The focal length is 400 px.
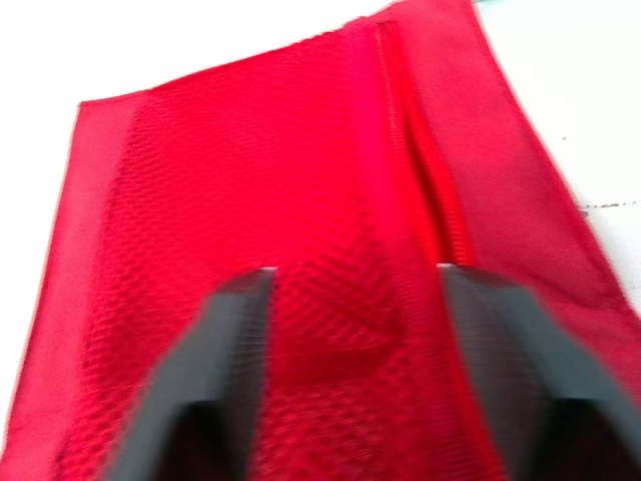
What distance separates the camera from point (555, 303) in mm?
103

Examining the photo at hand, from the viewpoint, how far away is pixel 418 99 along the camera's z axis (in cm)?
14.2

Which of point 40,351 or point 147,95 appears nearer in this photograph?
point 40,351

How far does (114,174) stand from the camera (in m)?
0.17

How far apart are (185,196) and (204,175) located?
1.1 cm

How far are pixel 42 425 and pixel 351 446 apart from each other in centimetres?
9.9

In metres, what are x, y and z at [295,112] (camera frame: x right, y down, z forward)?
(-0.010, -0.051, 0.155)

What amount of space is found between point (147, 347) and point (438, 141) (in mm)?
116

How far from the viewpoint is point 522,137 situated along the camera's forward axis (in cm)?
13.0

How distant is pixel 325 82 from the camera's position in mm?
156

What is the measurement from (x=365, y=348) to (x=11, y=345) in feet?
0.42

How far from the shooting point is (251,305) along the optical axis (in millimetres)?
75

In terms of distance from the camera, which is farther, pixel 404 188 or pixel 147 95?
pixel 147 95

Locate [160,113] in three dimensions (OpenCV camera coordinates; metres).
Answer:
(-0.075, -0.059, 0.180)

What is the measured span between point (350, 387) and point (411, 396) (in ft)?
0.05

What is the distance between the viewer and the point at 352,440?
0.304 feet

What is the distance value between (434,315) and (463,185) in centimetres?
4.3

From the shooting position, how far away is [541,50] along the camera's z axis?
0.482ft

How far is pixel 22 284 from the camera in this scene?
0.15 metres

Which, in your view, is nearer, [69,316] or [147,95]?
[69,316]

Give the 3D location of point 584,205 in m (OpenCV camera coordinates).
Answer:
(0.077, -0.011, 0.114)
